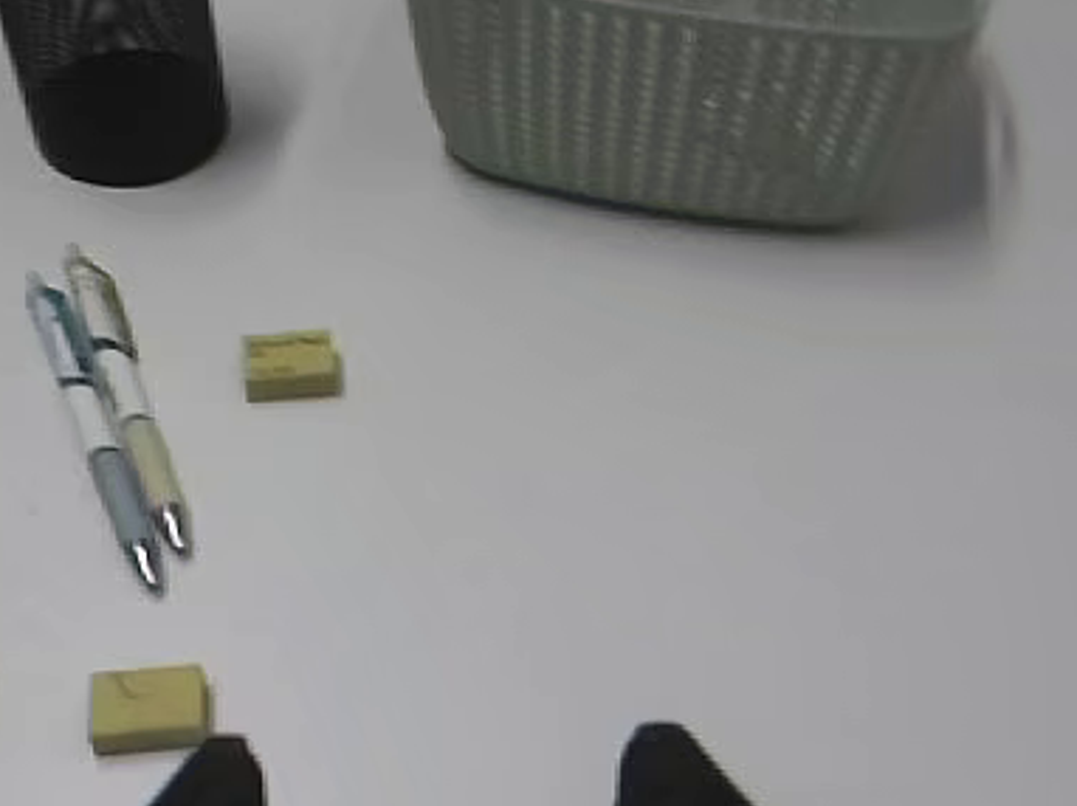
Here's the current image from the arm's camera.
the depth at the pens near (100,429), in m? The camera is 0.440 meters from the pens near (100,429).
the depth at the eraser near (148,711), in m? The camera is 0.376 meters from the eraser near (148,711).
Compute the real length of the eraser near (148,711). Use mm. 32 millimeters or so.
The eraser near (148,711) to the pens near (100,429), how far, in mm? I'd say 108 millimeters.
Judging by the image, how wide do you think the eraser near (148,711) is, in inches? 0.9 inches
